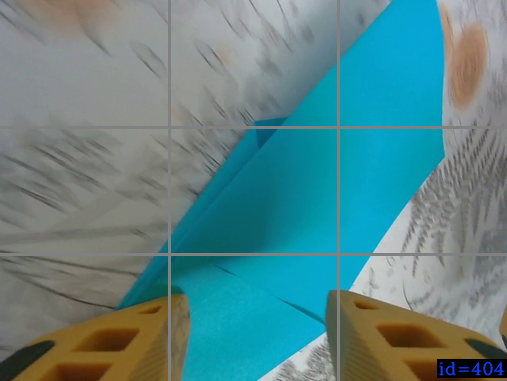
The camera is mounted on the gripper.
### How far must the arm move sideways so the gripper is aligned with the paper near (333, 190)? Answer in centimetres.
Right: 3 centimeters.

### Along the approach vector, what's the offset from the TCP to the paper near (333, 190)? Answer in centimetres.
About 4 centimeters.

